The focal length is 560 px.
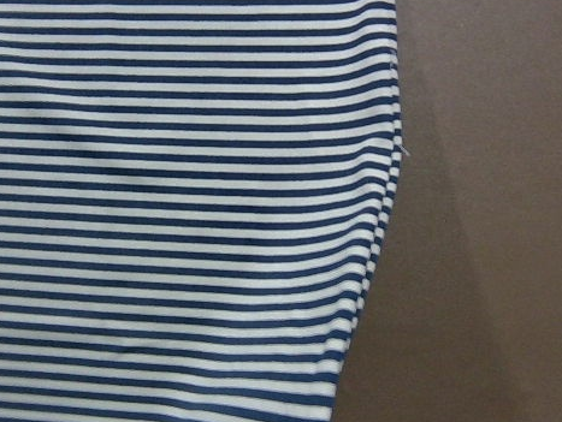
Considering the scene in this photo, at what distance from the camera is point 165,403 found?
0.629 feet

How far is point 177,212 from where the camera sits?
0.207 m

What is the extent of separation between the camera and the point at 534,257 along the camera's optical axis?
0.210m

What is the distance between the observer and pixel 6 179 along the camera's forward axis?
21.1 cm

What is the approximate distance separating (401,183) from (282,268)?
5.7 cm

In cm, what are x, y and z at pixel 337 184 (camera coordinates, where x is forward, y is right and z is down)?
(20.3, 2.1, -1.0)

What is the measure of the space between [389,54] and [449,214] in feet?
0.211

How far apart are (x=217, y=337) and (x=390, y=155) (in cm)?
9.0

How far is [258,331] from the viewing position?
0.636 feet

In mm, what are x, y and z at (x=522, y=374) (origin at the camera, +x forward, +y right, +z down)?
(209, 89, 60)

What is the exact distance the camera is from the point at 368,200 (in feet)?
0.650

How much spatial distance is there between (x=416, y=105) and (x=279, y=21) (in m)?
0.063

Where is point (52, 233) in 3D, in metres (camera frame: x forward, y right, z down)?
(0.207, -0.086, 0.009)

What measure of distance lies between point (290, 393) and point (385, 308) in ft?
0.177

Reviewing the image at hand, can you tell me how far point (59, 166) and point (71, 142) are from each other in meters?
0.010

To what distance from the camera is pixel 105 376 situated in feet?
0.646

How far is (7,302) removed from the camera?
20.4cm

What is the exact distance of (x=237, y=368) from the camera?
189 mm
